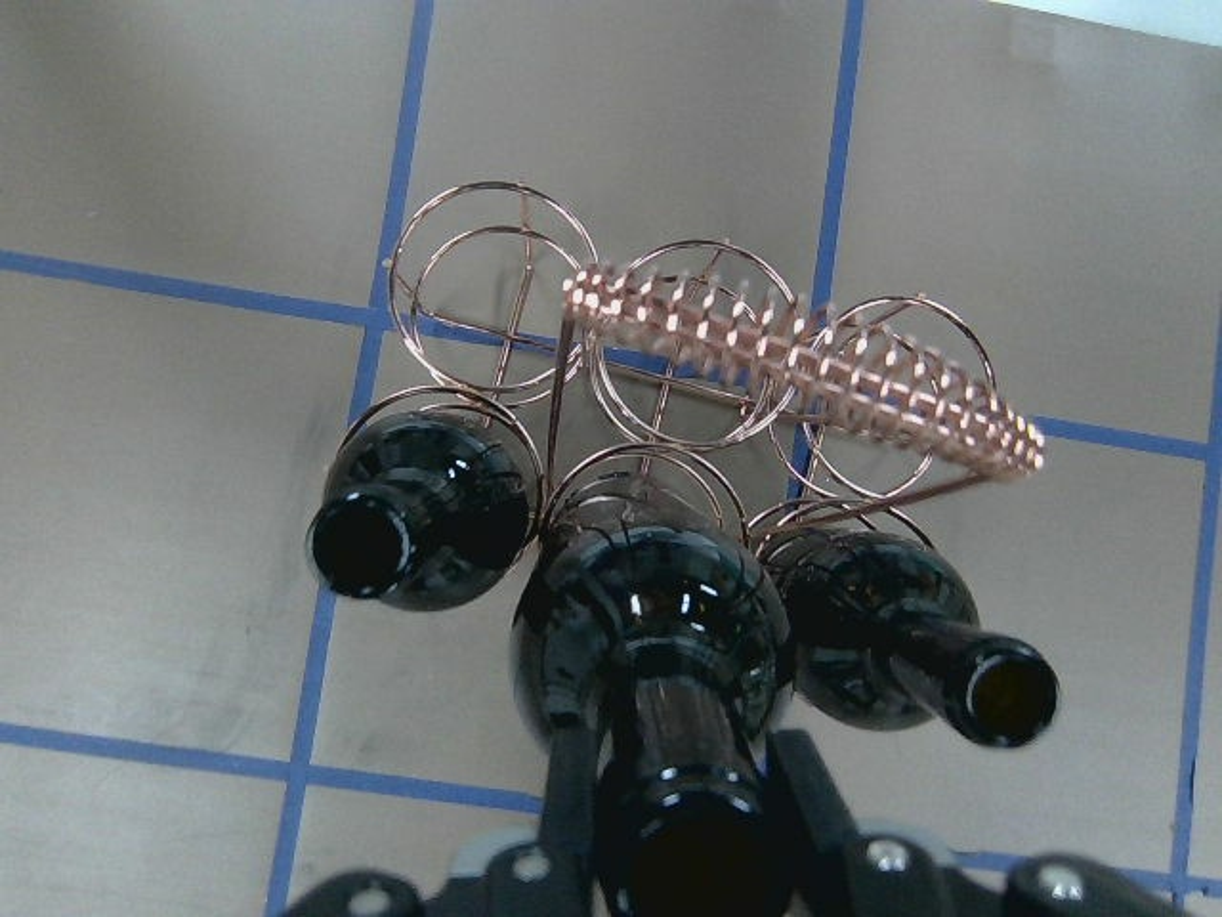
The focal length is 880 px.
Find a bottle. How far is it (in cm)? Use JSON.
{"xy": [898, 654], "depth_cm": 26.7}
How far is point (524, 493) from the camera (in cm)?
31.6
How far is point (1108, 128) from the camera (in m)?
0.499
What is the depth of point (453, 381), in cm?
44.8
